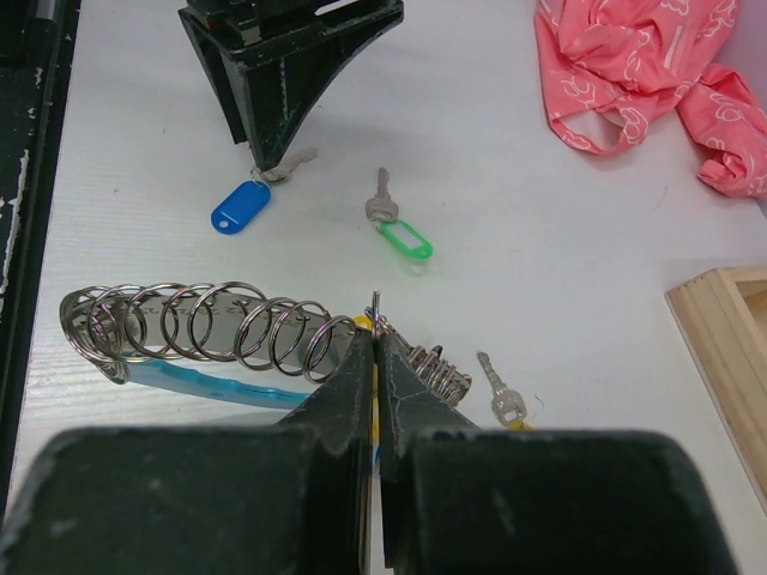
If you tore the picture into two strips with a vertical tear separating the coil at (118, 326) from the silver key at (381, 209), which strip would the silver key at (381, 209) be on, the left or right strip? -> right
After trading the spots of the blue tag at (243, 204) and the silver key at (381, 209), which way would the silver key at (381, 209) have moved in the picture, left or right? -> left
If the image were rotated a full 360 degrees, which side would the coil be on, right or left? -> left
